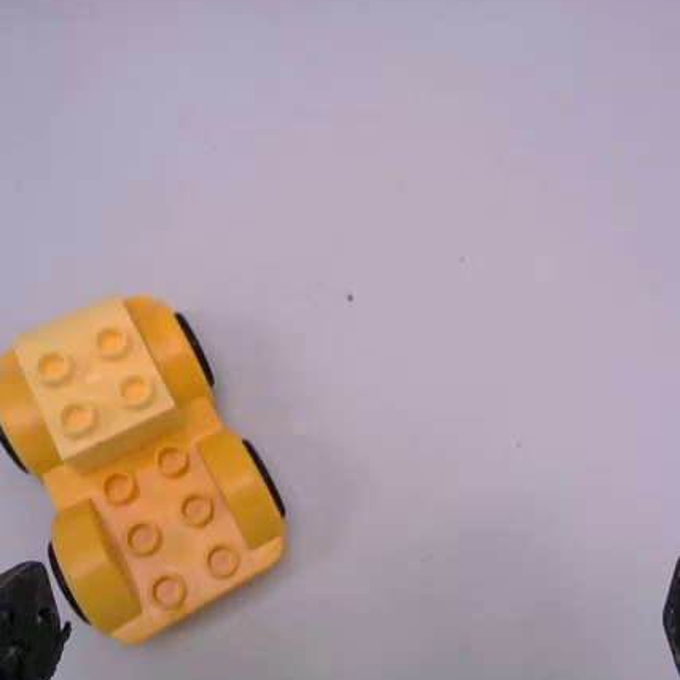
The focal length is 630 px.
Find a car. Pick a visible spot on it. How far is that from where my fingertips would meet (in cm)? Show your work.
Where the fingertips would meet: at (363, 594), depth ≈ 9.5 cm
Car: at (152, 486), depth ≈ 17.5 cm
Forward = object depth - fingertip depth = 17.5 - 9.5 = 8.0 cm
Right of the fingertips ≈ -5.9 cm
Down from the fingertips ≈ -0.1 cm
Distance = √(forward² + right² + down²) = √(8.0² + (-5.9)² + (-0.1)²) = 9.9 cm
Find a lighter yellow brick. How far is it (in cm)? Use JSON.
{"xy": [96, 379], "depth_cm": 16.7}
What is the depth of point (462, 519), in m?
0.205
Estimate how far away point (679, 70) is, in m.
0.303
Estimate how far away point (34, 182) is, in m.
0.234
